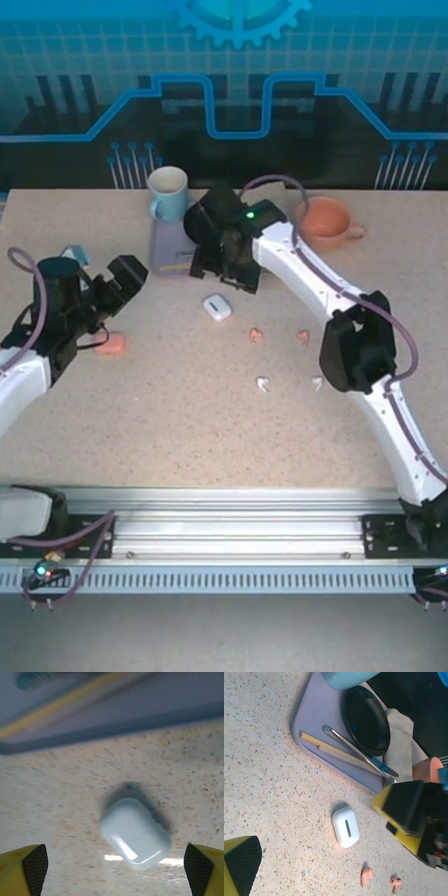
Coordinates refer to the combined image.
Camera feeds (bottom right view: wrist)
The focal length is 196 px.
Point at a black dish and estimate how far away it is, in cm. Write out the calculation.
Pixel: (366, 720)
Edges: (348, 689), (383, 753)
Size in pixels = √((383 − 348)² + (753 − 689)²) = 73 px
True size ≈ 14.5 cm
Distance = focal length × true size / size in pixels = 196 × 14.5 / 73 = 38.9 cm
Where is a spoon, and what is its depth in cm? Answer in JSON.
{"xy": [359, 750], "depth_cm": 36.9}
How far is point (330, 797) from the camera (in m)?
0.316
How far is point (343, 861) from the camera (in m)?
0.310
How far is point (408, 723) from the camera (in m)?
0.499
